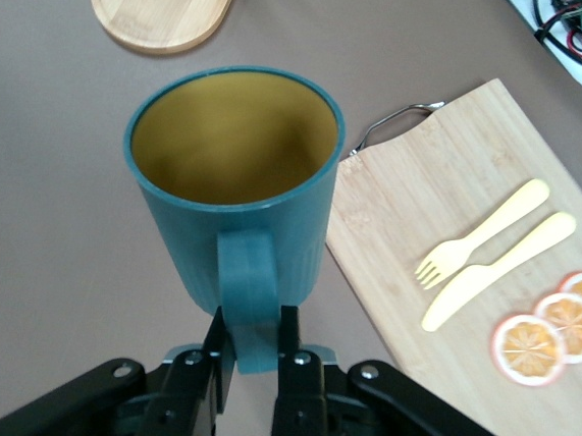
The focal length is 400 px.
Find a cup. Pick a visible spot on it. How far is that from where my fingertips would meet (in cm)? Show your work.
Where the fingertips would meet: pixel (256, 345), depth ≈ 16.4 cm
Cup: pixel (233, 148), depth ≈ 20.3 cm
Forward = object depth − fingertip depth = 20.3 − 16.4 = 3.9 cm
Right of the fingertips ≈ -1.4 cm
Down from the fingertips ≈ -8.7 cm
Distance = √(forward² + right² + down²) = √(3.9² + (-1.4)² + (-8.7)²) = 9.6 cm
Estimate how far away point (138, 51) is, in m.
0.395
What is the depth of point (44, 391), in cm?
31.5
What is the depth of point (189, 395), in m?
0.096
